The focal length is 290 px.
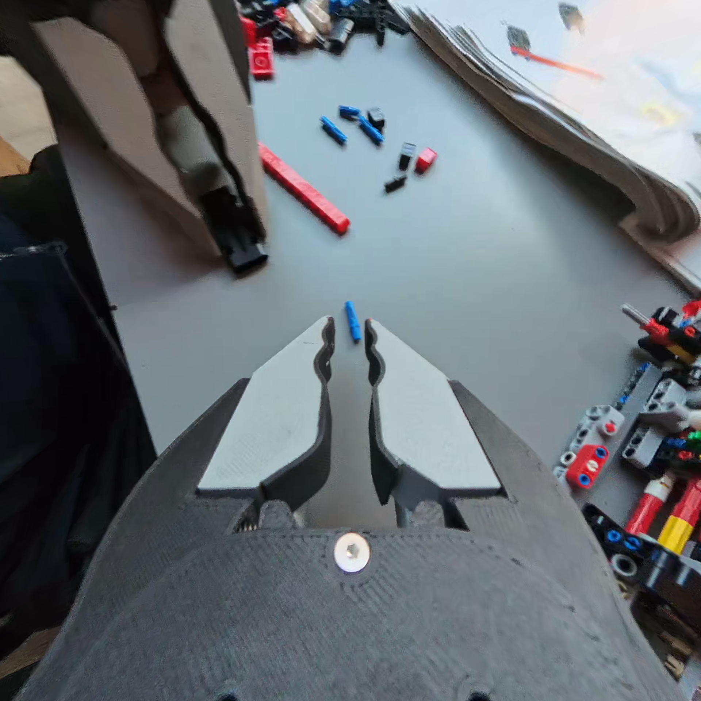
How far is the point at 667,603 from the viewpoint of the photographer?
0.336 ft

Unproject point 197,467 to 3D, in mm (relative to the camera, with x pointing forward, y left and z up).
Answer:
(68, 35, -27)

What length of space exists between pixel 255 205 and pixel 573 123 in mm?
207

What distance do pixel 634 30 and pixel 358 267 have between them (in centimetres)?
28.0

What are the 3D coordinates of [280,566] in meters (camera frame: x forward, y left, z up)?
(0.048, 0.011, -0.035)

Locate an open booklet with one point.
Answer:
(569, 95)

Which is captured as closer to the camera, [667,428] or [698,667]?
[698,667]

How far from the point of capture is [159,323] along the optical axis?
17.2 centimetres

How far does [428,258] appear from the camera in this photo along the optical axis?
0.621ft

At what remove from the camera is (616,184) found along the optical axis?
0.615 ft

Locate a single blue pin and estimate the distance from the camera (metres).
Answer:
[352,321], 0.173 metres

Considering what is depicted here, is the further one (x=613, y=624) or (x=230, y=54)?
(x=230, y=54)

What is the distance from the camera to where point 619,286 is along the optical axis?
0.621 feet

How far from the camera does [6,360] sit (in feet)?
0.631

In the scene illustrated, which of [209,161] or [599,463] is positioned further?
[209,161]

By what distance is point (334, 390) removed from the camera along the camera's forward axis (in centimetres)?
16.7

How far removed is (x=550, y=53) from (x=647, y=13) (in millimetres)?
90

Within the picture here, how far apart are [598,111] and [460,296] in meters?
0.151

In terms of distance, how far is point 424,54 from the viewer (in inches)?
9.13
